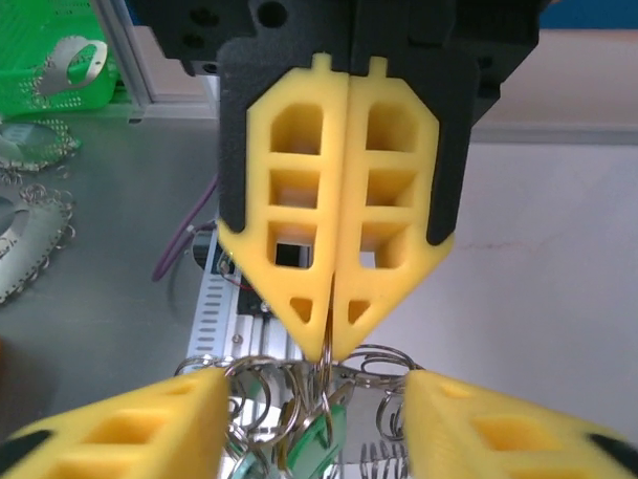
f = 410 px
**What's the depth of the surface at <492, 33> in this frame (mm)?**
101

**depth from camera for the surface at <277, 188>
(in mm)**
92

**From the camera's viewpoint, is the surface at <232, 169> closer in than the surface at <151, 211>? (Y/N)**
Y

